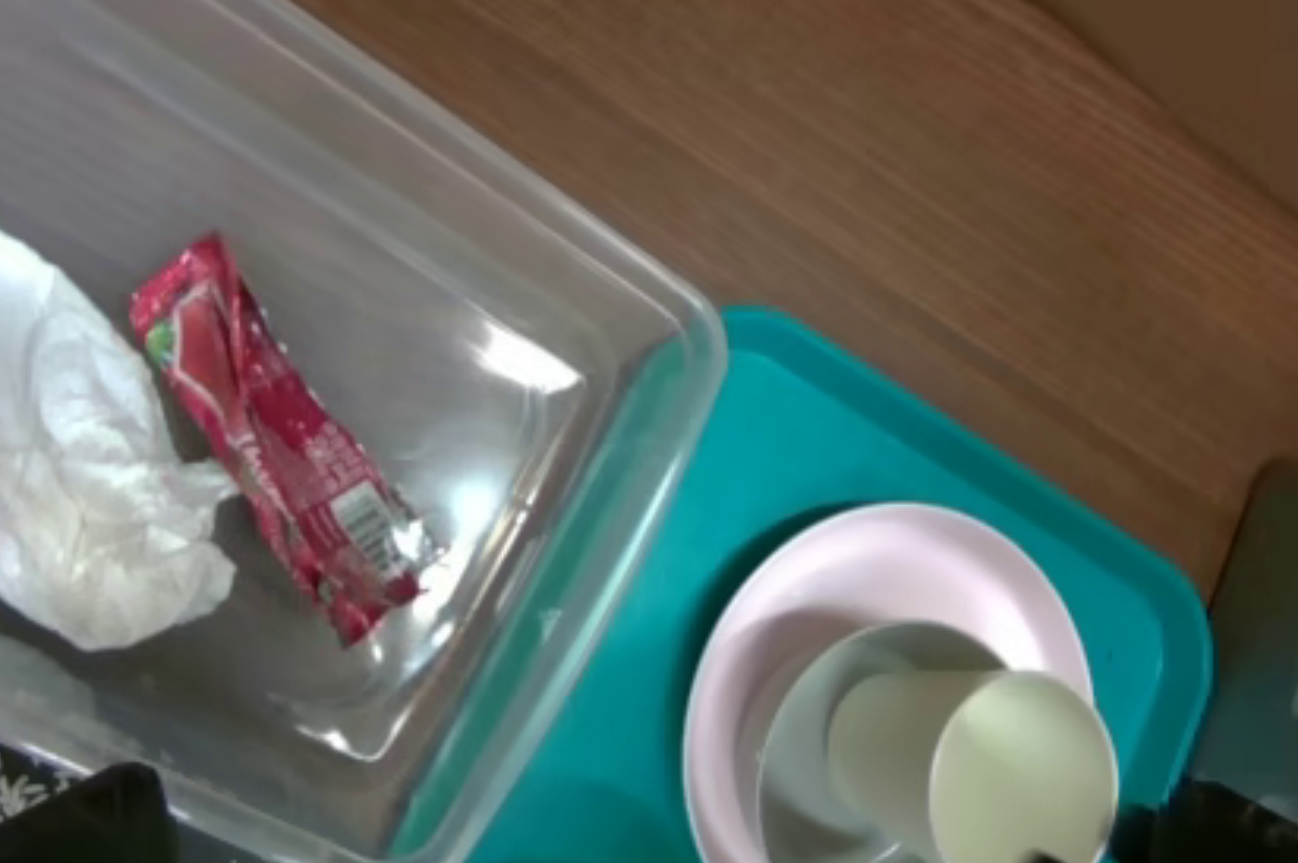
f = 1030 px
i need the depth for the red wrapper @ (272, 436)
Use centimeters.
33.0 cm.
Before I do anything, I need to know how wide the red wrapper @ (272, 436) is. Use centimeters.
3.6 cm.
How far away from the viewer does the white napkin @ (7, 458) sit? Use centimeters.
28.7 cm.
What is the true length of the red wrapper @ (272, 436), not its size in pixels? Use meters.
0.128 m.
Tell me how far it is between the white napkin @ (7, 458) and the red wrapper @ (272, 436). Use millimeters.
73 mm.
